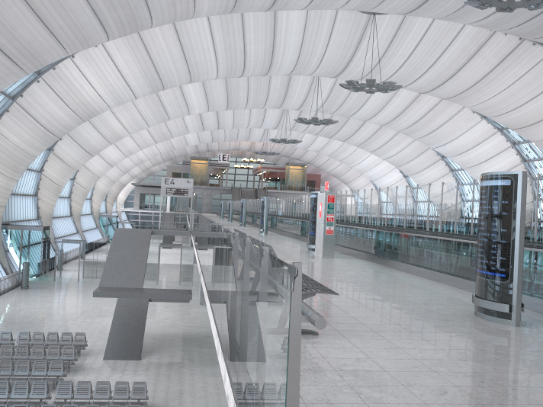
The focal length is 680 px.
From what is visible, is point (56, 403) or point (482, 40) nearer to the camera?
point (56, 403)

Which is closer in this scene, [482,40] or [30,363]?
[30,363]

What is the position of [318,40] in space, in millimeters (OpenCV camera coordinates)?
(3208, -11110, 46007)

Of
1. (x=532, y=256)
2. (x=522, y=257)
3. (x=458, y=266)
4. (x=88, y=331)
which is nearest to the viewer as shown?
(x=522, y=257)

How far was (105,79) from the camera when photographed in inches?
1784

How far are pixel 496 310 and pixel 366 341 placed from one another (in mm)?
2377

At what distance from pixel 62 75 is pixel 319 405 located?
42.4 m

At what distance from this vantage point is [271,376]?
2.83m

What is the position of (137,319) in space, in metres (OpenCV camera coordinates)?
(-5.89, 5.13, 30.11)

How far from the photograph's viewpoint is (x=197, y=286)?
52960 mm

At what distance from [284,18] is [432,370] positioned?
132 feet

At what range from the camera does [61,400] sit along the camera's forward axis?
69.7 ft

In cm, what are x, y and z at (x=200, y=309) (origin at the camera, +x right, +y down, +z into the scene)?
(-423, 640, 4094)

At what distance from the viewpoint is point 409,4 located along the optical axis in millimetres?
33732

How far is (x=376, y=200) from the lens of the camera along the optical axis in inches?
930

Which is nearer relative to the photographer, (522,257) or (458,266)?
(522,257)

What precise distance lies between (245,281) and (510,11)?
24.3 meters

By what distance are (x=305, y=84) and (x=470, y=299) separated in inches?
2172

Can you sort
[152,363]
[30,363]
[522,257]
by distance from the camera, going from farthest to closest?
[152,363] > [30,363] > [522,257]

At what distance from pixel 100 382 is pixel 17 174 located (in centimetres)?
3139

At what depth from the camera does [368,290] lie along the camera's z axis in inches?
443

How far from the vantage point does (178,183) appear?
3373 centimetres

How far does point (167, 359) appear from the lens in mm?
27465
